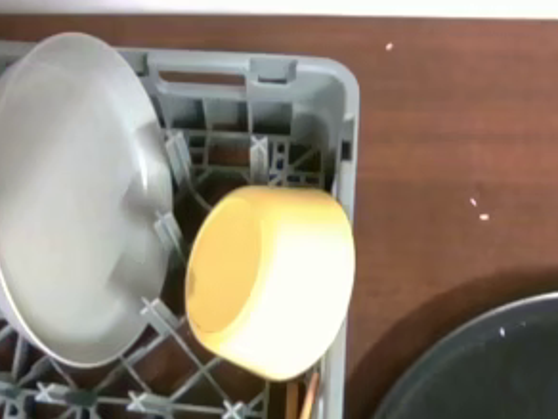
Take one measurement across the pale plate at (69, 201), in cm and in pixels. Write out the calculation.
Real span ~ 18.2 cm
Edges: (63, 361), (87, 35)
Span in pixels = sqrt((87 - 63)**2 + (361 - 35)**2) = 327 px
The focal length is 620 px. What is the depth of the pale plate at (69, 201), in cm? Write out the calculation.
Distance = focal length * real span / span in pixels = 620 * 18.2 / 327 = 34.5 cm
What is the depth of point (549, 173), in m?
0.472
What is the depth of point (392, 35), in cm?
51.0
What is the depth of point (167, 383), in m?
0.427
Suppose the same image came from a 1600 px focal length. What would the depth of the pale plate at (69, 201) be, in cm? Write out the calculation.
Distance = focal length * real span / span in pixels = 1600 * 18.2 / 327 = 89.1 cm
